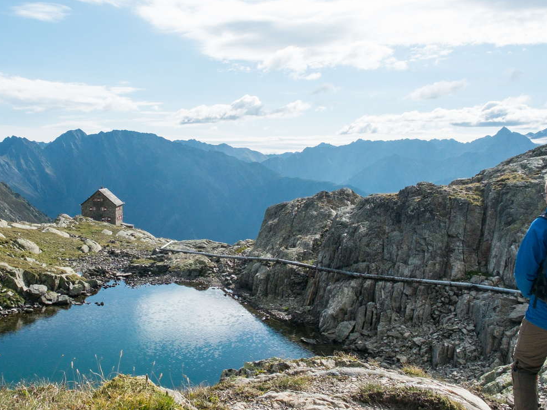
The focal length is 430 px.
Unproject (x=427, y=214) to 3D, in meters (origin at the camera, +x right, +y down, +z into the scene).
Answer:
(10.84, 0.65, 33.33)

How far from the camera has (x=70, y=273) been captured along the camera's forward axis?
4032cm

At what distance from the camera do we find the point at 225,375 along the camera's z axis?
18.8 meters

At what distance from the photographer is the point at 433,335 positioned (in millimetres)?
27872

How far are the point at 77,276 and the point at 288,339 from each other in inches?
886

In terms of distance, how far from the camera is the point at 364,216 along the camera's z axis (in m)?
37.0

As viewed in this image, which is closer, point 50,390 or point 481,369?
point 50,390

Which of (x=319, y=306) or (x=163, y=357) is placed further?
(x=319, y=306)

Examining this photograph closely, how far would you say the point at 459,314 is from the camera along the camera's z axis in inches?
1099

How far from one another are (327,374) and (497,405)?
12.6 feet

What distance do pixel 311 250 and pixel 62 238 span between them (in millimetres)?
35875

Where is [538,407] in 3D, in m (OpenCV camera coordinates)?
(4.78, 3.73, 8.94)

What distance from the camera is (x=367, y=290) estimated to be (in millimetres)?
32392

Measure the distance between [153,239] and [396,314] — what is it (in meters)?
54.0

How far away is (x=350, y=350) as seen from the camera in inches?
1136

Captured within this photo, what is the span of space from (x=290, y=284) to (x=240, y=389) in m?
30.7

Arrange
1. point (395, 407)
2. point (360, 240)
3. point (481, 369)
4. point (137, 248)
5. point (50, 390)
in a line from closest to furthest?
point (50, 390) < point (395, 407) < point (481, 369) < point (360, 240) < point (137, 248)

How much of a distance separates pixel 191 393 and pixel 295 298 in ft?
102

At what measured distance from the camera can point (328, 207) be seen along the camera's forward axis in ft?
164

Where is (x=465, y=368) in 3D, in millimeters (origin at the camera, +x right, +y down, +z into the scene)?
(9683, 8471, 24454)

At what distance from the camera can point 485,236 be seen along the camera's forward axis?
3091 centimetres

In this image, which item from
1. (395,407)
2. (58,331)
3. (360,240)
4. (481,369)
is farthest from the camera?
(360,240)
